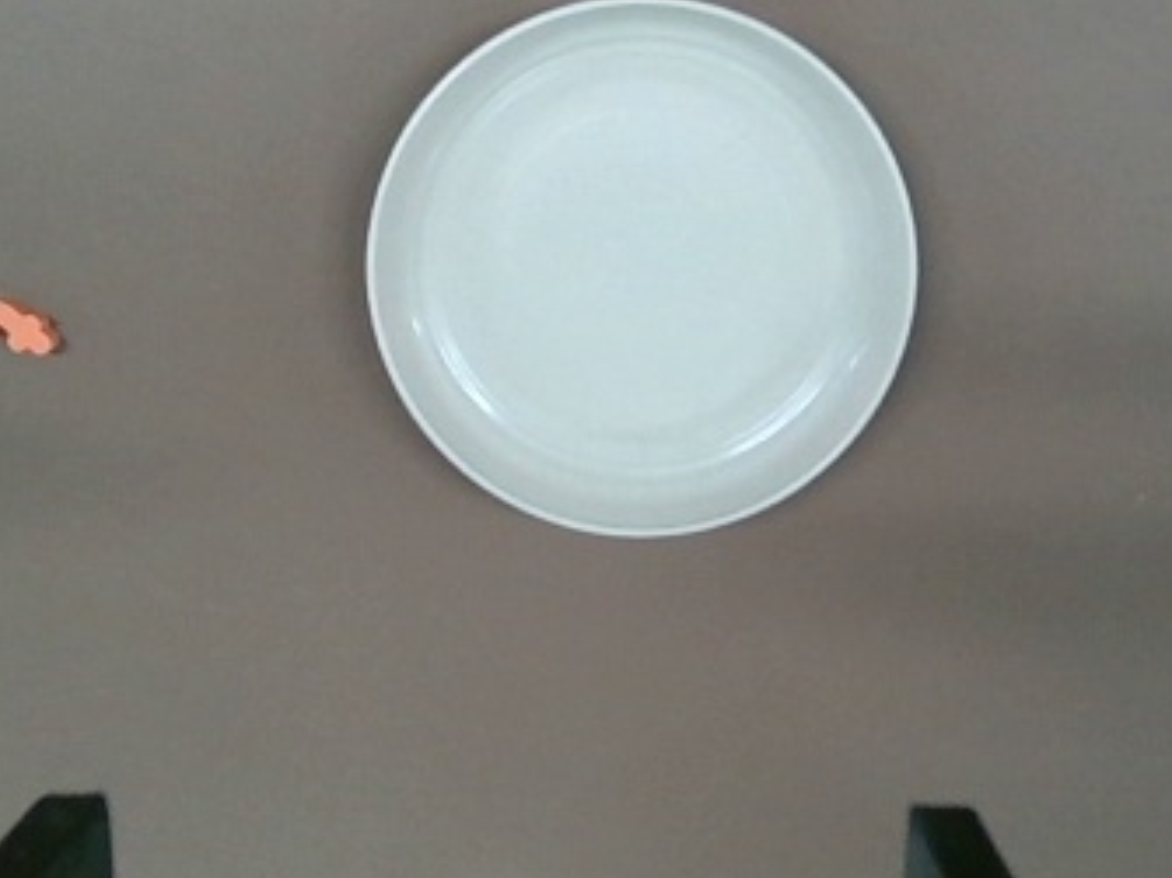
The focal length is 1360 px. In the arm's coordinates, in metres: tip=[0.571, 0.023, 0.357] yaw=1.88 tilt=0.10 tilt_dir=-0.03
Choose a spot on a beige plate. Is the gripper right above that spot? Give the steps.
Beige plate: pixel (638, 271)
Spot straight below the gripper: (604, 301)
Offset right in the image ≈ 0.013 m
Offset up in the image ≈ 0.012 m
Image right, in the arm's axes = (cos(yaw), sin(yaw)) = (cos(1.88), sin(1.88)) = (-0.304, 0.953)
Image up, in the arm's axes = (-sin(yaw), cos(yaw)) = (-0.953, -0.304)
Move = offset right × image right + offset up × image up = 0.013 × (-0.304, 0.953) + 0.012 × (-0.953, -0.304) = (-0.015, 0.009) m
Goal = tip + move = (0.571, 0.023) + (-0.015, 0.009) = (0.556, 0.032) m
Distance to move = √((-0.015)² + 0.009²) = 0.017 m
Lined up (within 0.02 m)? 0.017 < 0.02, so yes
